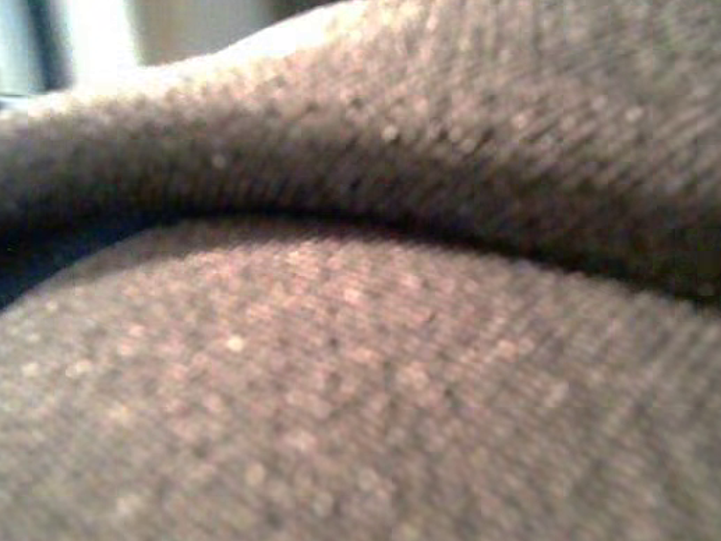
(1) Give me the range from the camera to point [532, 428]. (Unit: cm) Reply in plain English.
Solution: Relative to the camera, point [532, 428] sits at a depth of 4.8 cm.
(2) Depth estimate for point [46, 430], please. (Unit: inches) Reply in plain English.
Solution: Relative to the camera, point [46, 430] sits at a depth of 2.2 in.
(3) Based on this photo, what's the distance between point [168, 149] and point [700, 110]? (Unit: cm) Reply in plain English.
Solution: distance from point [168, 149] to point [700, 110] is roughly 5.5 cm
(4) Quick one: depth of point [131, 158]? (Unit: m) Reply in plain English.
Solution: Point [131, 158] lies at roughly 0.064 m from the camera.
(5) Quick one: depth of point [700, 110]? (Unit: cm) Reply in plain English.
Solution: The depth of point [700, 110] is 5.4 cm.
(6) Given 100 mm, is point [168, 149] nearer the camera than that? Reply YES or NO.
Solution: YES
